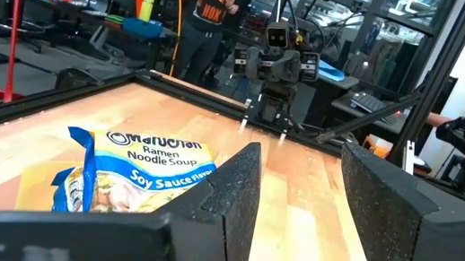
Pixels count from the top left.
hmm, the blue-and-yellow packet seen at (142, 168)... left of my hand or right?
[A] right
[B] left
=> [B] left
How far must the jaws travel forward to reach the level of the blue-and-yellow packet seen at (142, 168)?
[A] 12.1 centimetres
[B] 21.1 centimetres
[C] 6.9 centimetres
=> [A] 12.1 centimetres
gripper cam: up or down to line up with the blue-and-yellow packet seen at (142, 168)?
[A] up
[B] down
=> [B] down
